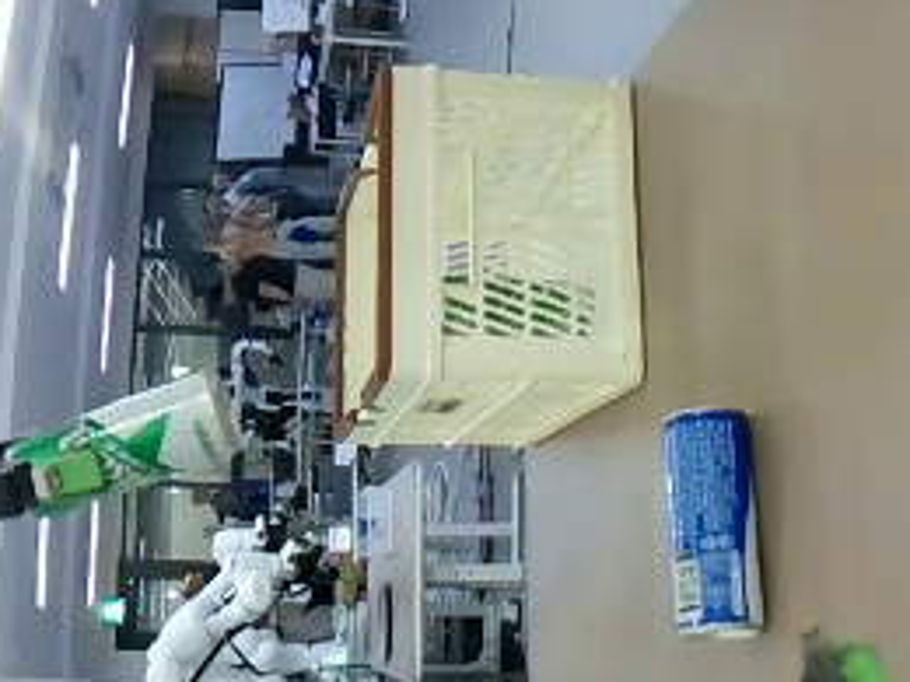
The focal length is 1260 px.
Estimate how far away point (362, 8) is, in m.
4.86
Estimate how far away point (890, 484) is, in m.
0.59
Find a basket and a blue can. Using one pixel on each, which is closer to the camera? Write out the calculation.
Basket: pixel (488, 222), depth: about 95.1 cm
Blue can: pixel (705, 445), depth: about 74.0 cm
Comparison: 74.0 < 95.1
Answer: blue can
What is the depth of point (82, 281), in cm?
474.0
